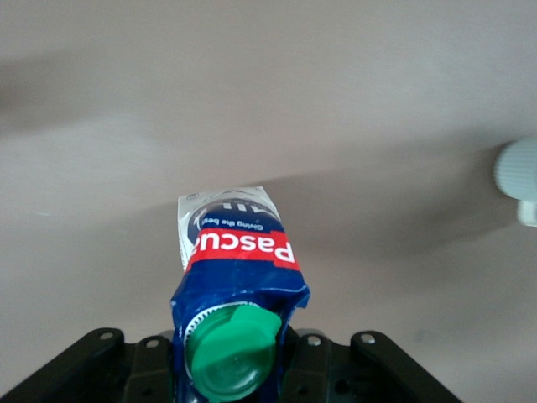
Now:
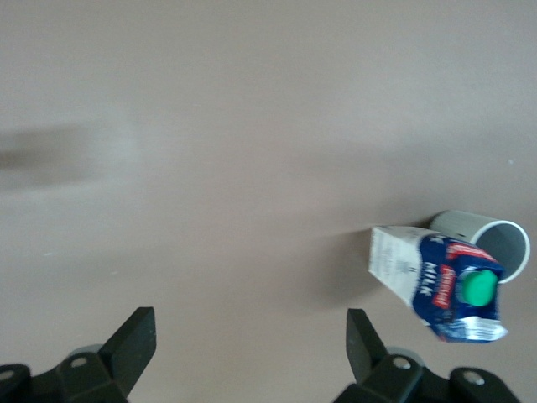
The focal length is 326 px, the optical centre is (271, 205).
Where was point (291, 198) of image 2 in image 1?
[329, 125]
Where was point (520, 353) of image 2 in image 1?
out of view
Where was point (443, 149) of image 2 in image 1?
[513, 51]
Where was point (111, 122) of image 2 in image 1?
[104, 44]
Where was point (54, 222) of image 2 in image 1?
[47, 173]
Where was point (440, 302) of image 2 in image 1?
out of view
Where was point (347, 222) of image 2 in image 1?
[398, 152]
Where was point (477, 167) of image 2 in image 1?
out of view
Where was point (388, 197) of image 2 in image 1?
[445, 117]
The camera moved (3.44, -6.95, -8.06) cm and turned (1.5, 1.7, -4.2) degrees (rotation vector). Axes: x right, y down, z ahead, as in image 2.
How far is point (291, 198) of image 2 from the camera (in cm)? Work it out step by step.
Match in image 1: (329, 125)
Lens distortion: small
Without the rotation = (329, 125) rotated by (-1.5, -1.7, 4.2) degrees = (324, 138)
Disparity in y = 138 - 198 = -60 px
Pixels from centre = 138 - 205 = -67 px
Depth = (focal length * move down - pixels from centre * move ahead) / disparity = (326 * (-6.95) - (-67) * (-8.06)) / (-60) = (-2265.7 - 540.02) / (-60) = -2805.72 / (-60) = 46.8 cm
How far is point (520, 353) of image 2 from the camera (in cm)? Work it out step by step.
Match in image 1: out of view, so can't triangulate
Depth ~ 54.5 cm
